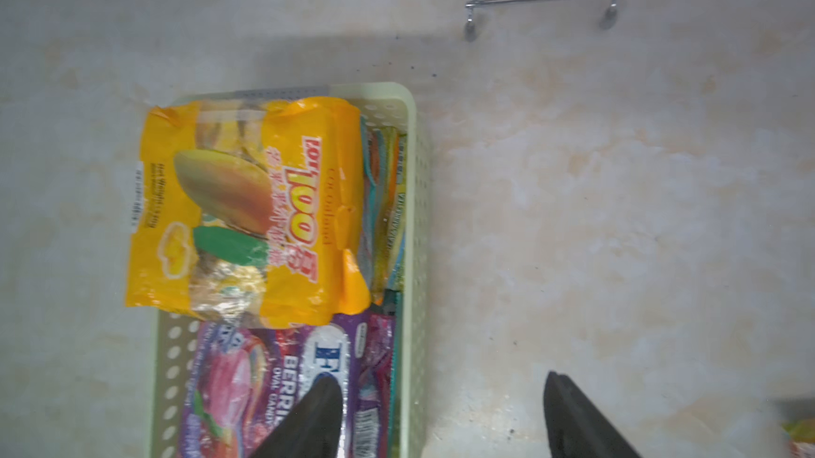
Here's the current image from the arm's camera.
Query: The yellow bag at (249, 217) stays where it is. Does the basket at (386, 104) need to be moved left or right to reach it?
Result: left
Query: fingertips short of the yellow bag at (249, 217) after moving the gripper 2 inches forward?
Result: yes
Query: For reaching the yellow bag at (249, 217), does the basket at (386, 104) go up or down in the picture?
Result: down
